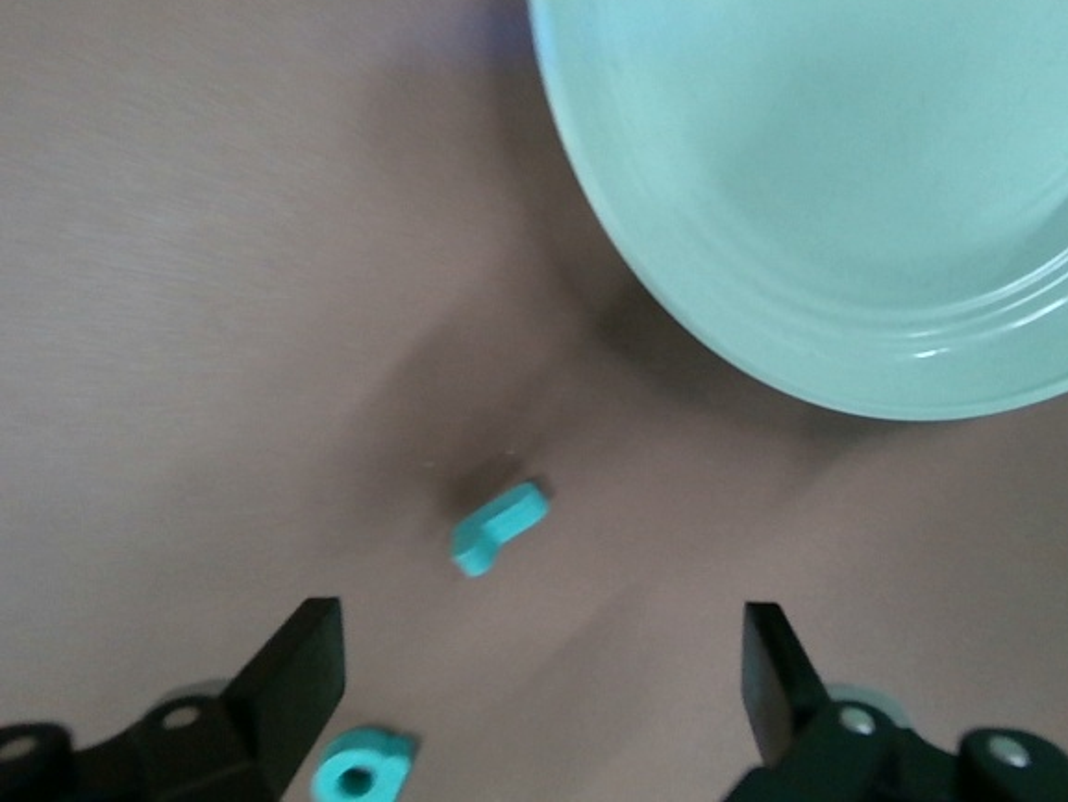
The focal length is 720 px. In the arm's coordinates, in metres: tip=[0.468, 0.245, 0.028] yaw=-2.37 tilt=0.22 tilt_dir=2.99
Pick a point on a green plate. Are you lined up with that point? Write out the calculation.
Green plate: pixel (869, 152)
Going straight down, the gripper lands at: (538, 539)
Gap right in the image ≈ 0.083 m
Gap up in the image ≈ 0.101 m
Image right, in the arm's axes = (cos(yaw), sin(yaw)) = (cos(-2.37), sin(-2.37)) = (-0.717, -0.697)
Image up, in the arm's axes = (-sin(yaw), cos(yaw)) = (0.697, -0.717)
Move = gap right × image right + gap up × image up = 0.083 × (-0.717, -0.697) + 0.101 × (0.697, -0.717) = (0.011, -0.130) m
New position = tip + move = (0.468, 0.245) + (0.011, -0.130) = (0.479, 0.115) m
Distance to move = √(0.011² + (-0.130)²) = 0.130 m
Lined up (within 0.02 m)? 0.130 ≥ 0.02, so no
